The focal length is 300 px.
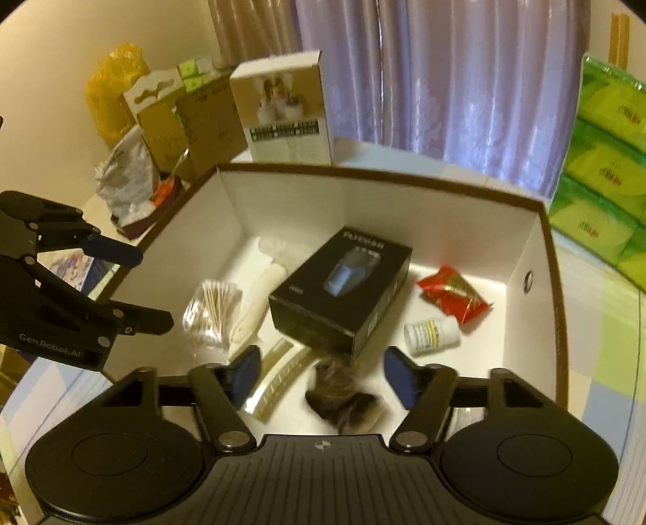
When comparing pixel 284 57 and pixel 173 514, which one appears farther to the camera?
pixel 284 57

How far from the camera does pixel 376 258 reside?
0.898 ft

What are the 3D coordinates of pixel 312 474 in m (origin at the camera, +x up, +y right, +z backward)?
(-0.036, -0.002, -0.048)

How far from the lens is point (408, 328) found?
25.7 centimetres

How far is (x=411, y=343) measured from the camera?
252mm

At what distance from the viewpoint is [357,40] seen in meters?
0.990

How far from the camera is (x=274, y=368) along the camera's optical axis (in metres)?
0.258

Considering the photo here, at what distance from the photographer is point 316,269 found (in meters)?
0.263

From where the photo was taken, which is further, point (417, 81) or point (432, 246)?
point (417, 81)

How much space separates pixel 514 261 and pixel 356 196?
6.84 inches

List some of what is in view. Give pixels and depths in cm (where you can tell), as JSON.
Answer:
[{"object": "black carton", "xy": [343, 295], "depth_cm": 23.8}, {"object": "dark hair tie", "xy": [343, 400]}, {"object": "pill bottle", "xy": [430, 333], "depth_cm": 24.9}, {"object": "open box", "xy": [541, 259], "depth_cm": 19.3}]

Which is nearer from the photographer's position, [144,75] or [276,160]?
[276,160]

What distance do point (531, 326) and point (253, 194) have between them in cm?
30.8

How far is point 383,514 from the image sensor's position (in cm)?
3.7

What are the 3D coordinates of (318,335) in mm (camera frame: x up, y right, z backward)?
(-44, -3, -235)

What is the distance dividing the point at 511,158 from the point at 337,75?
2.877 feet

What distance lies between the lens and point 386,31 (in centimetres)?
89.5

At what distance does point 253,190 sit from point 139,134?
2.919 ft
